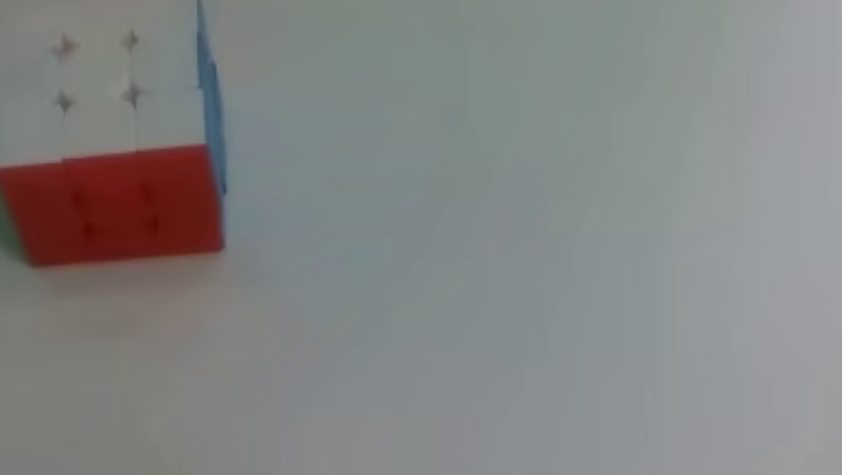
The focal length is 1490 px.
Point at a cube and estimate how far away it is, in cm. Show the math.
Location: (108, 108)
Edge pixels: (94, 1), (117, 258)
Size in pixels = √((117 - 94)² + (258 - 1)²) = 258 px
Physical size ≈ 6.9 cm
Distance = focal length · physical size / size in pixels = 1490 · 6.9 / 258 = 39.8 cm
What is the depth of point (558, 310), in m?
0.395
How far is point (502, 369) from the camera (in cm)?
38.5
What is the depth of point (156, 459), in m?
0.374
